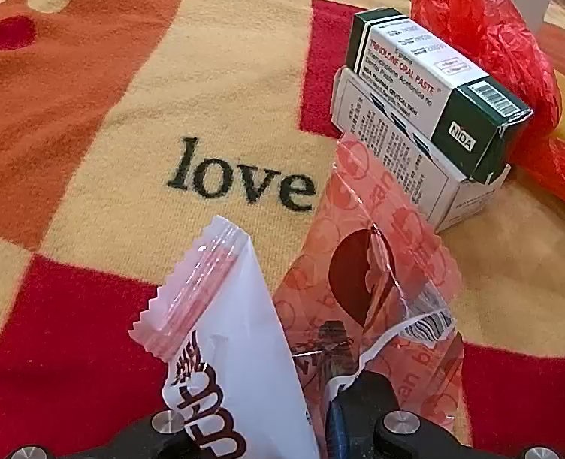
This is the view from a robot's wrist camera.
1. Now find how far the spot at pixel column 179, row 179 is from the spot at pixel column 421, row 375. Report lengths in cm. Tell me briefly.
~10.8 centimetres
2. Now find how far the white wrapper at column 240, row 374 is from the red plastic bag at column 496, row 36. Report lengths in cm. Tell me briefly.
~14.9 centimetres
3. Now find how far the spot at pixel column 250, row 365 is from the spot at pixel column 262, row 351. Report lengths in cm. Tell me briefly.
~0.3 centimetres
4. Now find how far the spot at pixel column 61, row 176 is from the spot at pixel column 25, row 454. Report lengths in cm. Tell me briefly.
~11.4 centimetres
5. For the spot at pixel column 250, row 365 and the red plastic bag at column 496, row 36, which is farther from the camera? Tell me briefly.
The red plastic bag at column 496, row 36 sits farther back.
6. Range to the white wrapper at column 240, row 374 (cm)? Tell me briefly.
It's about 7.7 centimetres away.
7. Quick one: depth of the spot at pixel column 179, row 179 (cm)? Tell me briefly.
It's about 16.5 centimetres away.
8. Going by depth from the camera, is the spot at pixel column 25, row 454 the nearer one relative to the spot at pixel column 400, row 234? Yes or no?
yes
